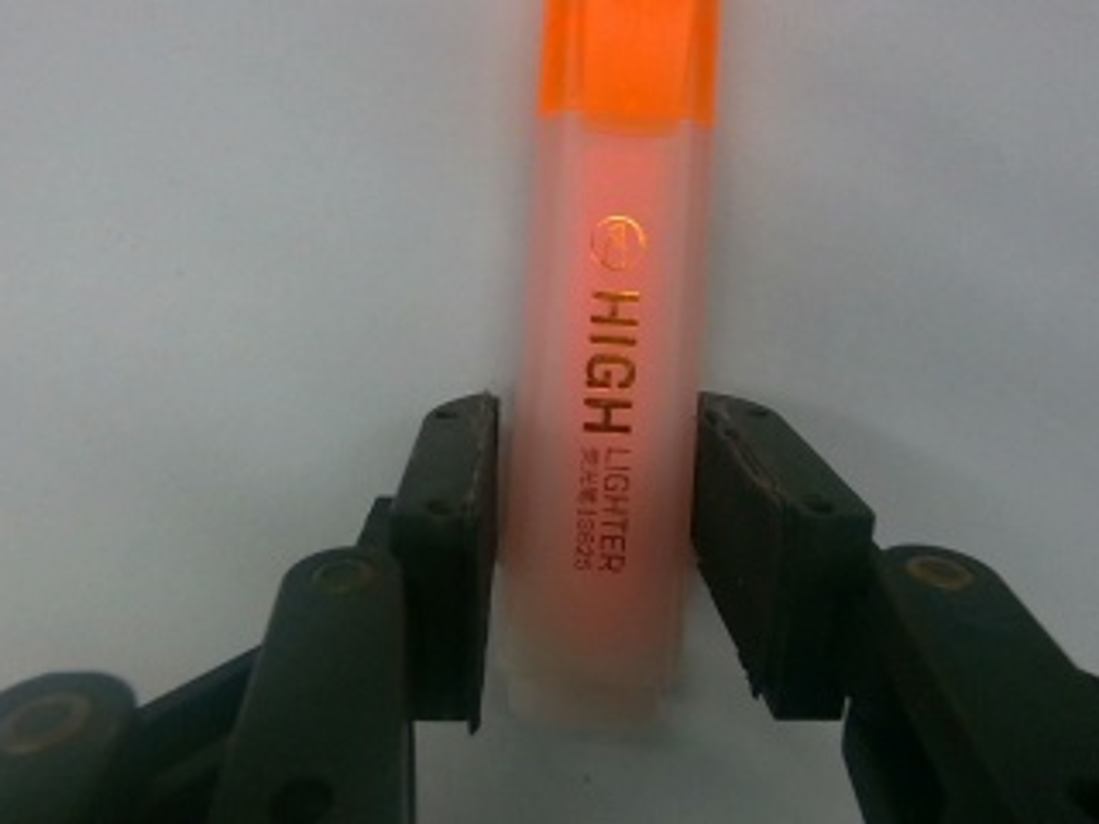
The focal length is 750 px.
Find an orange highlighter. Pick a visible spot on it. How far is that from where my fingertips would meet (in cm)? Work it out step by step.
Where the fingertips would meet: at (586, 454), depth ≈ 11.2 cm
Orange highlighter: at (602, 424), depth ≈ 8.9 cm
Forward = object depth - fingertip depth = 8.9 - 11.2 = -2.3 cm
Right of the fingertips ≈ 0.0 cm
Down from the fingertips ≈ -0.5 cm
Total distance = √(forward² + right² + down²) = √((-2.3)² + 0.0² + (-0.5)²) = 2.4 cm
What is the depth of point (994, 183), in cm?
11.5
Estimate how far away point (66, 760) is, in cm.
5.2
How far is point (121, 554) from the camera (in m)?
0.112
